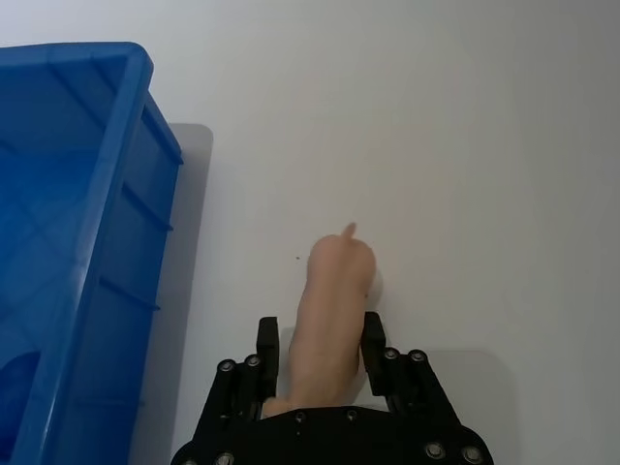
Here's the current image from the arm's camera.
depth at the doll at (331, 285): 6.2 inches.
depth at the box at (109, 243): 6.3 inches.
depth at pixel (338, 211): 8.7 inches.
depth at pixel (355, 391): 7.2 inches.
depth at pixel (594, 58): 9.8 inches.
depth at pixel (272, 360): 5.9 inches.
